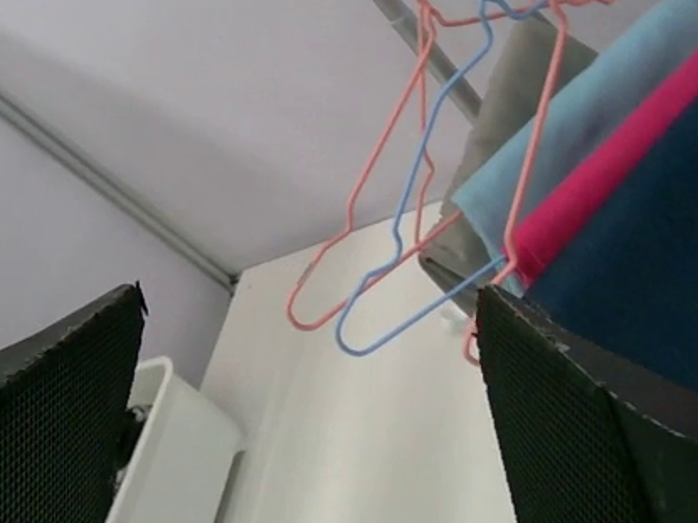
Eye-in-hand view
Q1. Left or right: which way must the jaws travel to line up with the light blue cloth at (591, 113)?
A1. right

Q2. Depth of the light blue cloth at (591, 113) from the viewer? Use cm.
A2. about 48.4 centimetres

